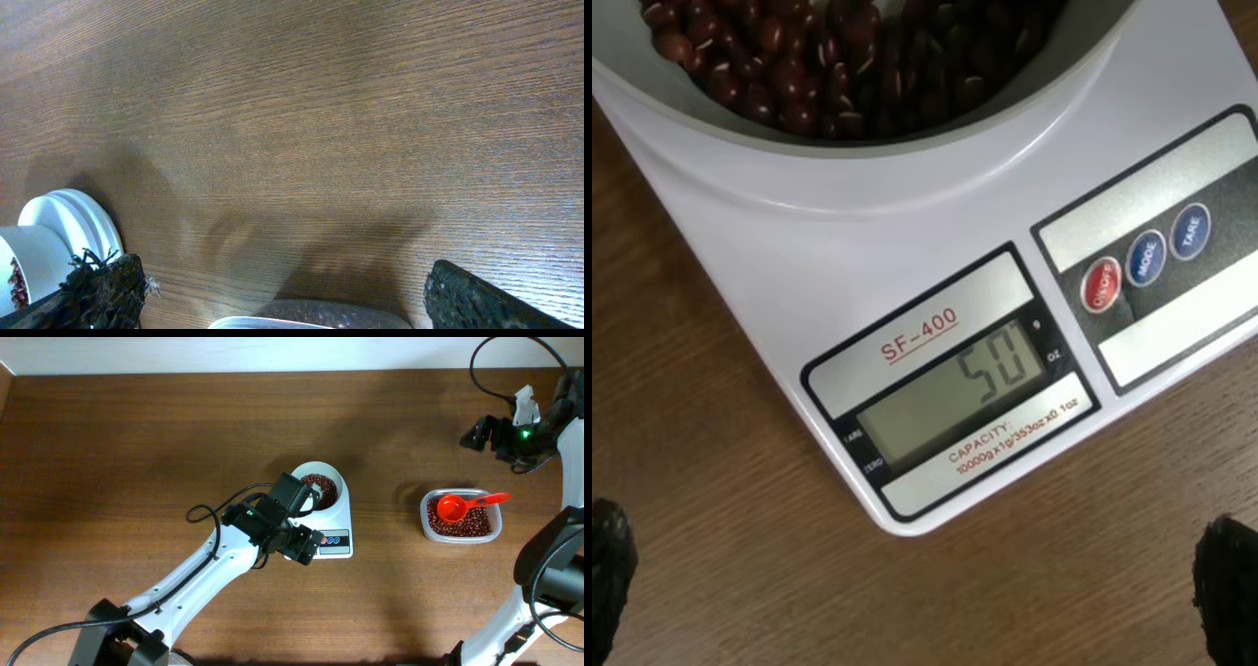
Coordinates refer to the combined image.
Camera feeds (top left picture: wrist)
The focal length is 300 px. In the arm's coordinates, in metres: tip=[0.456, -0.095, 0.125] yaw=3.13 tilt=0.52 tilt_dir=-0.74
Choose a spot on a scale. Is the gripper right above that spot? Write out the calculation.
Scale: pixel (79, 224)
Where the gripper would land: (361, 196)
Offset right in the image ≈ -0.278 m
Offset up in the image ≈ -0.047 m
Image right, in the arm's axes = (cos(yaw), sin(yaw)) = (cos(3.13), sin(3.13)) = (-1.000, 0.012)
Image up, in the arm's axes = (-sin(yaw), cos(yaw)) = (-0.012, -1.000)
Move = offset right × image right + offset up × image up = -0.278 × (-1.000, 0.012) + (-0.047) × (-0.012, -1.000) = (0.279, 0.044) m
New position = tip + move = (0.456, -0.095) + (0.279, 0.044) = (0.735, -0.051) m
Length of the move = √(0.279² + 0.044²) = 0.282 m
Lined up (within 0.02 m)? 0.282 ≥ 0.02, so no
